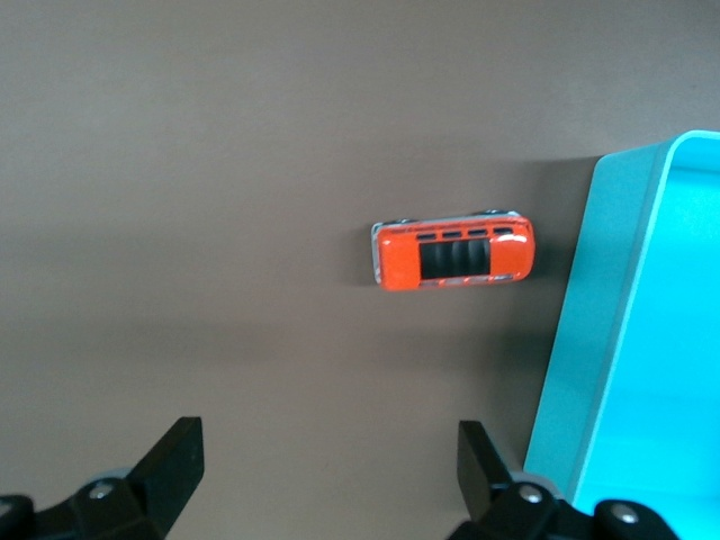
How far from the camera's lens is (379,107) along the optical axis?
1.103 ft

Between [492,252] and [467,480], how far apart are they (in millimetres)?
203

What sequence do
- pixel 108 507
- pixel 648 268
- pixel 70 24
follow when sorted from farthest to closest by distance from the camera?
pixel 648 268 → pixel 70 24 → pixel 108 507

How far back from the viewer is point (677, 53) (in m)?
0.326

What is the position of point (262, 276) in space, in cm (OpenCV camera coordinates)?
(-8.4, 0.4, 36.7)

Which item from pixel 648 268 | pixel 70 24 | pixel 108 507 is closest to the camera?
pixel 108 507

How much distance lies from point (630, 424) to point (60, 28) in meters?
0.578

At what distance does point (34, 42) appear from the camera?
327 mm

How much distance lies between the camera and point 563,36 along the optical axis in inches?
12.74

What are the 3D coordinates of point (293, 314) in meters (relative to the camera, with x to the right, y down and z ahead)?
(-0.060, 0.037, 0.374)

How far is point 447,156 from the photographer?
34.5 cm

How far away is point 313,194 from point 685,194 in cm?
30.2

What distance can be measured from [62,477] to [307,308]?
0.295 metres

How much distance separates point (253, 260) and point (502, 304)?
0.214m

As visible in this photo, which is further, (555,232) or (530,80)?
(555,232)

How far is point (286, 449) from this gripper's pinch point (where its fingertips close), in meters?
0.270

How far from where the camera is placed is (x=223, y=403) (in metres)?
0.394

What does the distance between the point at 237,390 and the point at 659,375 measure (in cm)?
37.8

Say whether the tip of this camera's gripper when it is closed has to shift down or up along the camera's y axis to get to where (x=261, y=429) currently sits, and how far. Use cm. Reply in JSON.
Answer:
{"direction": "down", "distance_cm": 8.5}

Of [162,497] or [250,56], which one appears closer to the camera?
[162,497]

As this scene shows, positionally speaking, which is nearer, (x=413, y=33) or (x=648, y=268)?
(x=413, y=33)

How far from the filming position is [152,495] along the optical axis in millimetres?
115

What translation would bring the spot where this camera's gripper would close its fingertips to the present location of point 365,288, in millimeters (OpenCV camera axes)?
(13, -46, 206)

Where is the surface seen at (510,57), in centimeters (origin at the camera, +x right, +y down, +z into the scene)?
(11.2, -16.2, 32.7)

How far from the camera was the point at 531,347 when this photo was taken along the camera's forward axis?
0.381 meters

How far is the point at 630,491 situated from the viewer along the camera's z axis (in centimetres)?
41.0

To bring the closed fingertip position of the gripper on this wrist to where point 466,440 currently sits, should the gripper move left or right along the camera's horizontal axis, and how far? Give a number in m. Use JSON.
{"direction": "right", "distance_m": 0.043}
